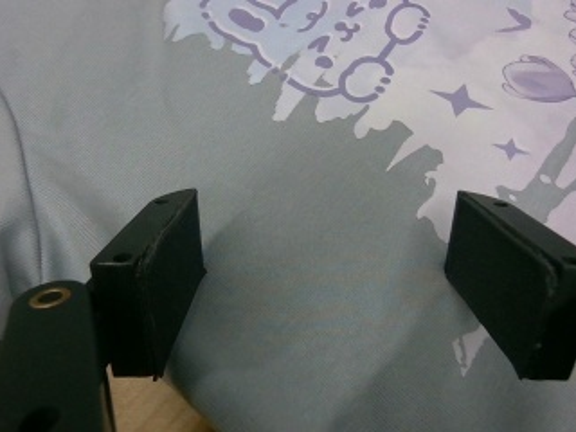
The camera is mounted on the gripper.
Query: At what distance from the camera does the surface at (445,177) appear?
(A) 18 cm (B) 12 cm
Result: (B)
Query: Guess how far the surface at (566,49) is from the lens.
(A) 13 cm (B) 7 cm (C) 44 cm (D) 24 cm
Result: (A)
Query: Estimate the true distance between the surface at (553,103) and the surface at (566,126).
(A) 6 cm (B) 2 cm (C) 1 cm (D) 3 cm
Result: (C)
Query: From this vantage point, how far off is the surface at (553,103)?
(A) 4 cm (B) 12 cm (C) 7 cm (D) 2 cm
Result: (B)
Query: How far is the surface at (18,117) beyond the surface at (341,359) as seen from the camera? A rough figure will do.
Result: 3 cm.
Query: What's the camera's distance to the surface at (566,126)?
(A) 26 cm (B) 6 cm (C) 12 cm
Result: (C)
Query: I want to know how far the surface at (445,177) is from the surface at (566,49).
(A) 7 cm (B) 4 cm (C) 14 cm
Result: (A)
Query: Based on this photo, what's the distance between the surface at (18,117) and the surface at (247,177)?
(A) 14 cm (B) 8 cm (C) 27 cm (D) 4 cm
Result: (B)
